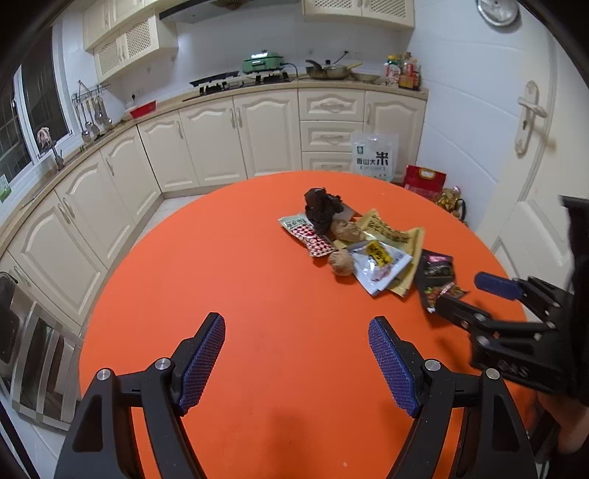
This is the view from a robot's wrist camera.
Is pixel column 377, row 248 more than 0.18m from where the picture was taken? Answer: Yes.
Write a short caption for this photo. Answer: Grippers over a kitchen table of packets
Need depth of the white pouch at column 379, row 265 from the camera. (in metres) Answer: 0.250
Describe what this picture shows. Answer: Black gripper fingers with blue pads reach over a round orange table holding assorted packets and walnut-like items, with another gripper at the right and white kitchen cabinets behind.
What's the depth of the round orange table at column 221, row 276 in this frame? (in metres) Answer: 0.281
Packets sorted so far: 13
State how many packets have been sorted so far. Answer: 13 packets
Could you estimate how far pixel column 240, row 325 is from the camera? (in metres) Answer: 0.234
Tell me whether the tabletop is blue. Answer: No, the tabletop is orange.
